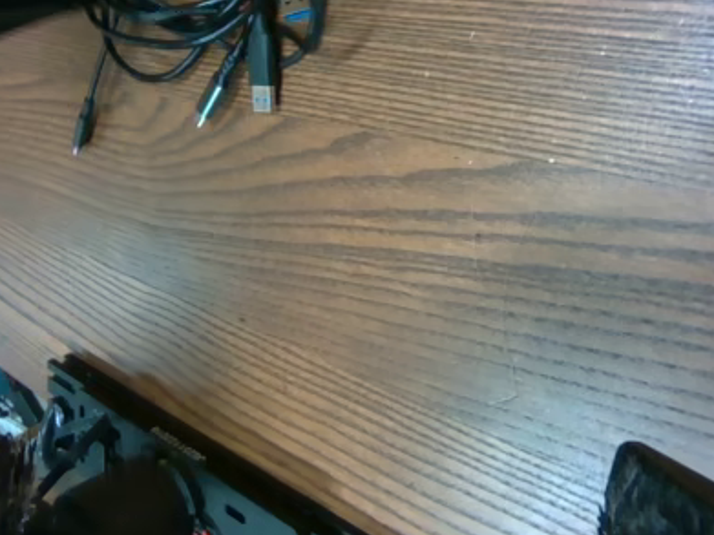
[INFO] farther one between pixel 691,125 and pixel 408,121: Pixel 408,121
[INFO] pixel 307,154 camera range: 11.5 inches
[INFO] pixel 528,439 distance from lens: 10.1 inches
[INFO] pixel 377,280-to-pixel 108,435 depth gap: 4.1 inches
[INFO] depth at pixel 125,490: 12.6 inches
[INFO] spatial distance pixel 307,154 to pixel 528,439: 6.5 inches
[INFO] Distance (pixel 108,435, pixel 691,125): 14.5 inches
